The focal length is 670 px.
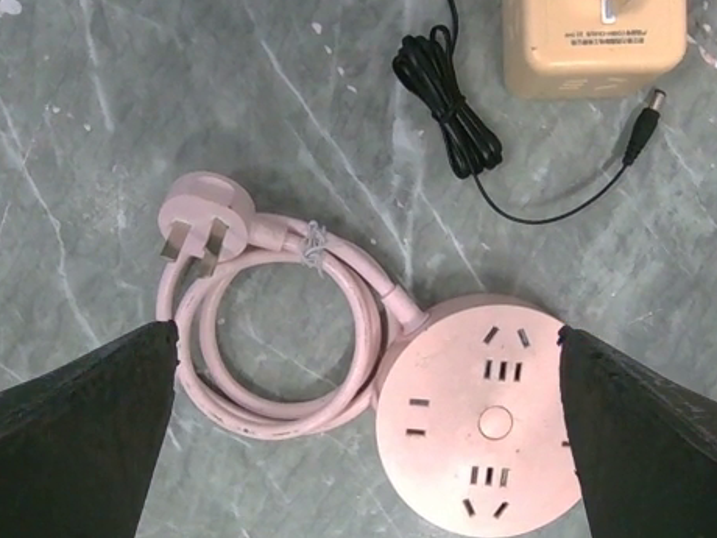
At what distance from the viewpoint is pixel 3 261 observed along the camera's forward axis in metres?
0.316

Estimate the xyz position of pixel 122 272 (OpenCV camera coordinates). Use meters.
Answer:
(-0.107, 0.001, 0.313)

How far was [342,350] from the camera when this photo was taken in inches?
12.26

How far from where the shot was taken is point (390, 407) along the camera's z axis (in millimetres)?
276

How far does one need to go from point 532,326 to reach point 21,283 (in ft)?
0.760

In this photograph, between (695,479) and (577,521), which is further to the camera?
(577,521)

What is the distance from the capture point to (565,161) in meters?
0.292

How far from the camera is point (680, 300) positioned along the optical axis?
11.70 inches

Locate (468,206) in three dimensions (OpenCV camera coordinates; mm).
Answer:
(49, -28, 298)

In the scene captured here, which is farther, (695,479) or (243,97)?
(243,97)

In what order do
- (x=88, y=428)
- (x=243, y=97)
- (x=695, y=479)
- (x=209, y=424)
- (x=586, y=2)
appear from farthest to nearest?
(x=209, y=424), (x=243, y=97), (x=586, y=2), (x=88, y=428), (x=695, y=479)

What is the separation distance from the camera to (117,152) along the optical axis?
306 mm

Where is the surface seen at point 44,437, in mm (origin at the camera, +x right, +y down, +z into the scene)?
(-44, 24, 96)

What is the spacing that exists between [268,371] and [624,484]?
226 mm

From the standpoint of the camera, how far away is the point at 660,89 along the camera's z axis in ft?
0.934

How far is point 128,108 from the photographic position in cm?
30.2

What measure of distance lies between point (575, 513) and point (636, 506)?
0.777ft

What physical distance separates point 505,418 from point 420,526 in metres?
0.081

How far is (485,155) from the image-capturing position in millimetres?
280

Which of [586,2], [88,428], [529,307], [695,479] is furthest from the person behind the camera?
[529,307]

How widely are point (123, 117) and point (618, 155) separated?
219mm

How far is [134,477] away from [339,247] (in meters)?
0.169

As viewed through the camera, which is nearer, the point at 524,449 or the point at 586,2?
the point at 586,2
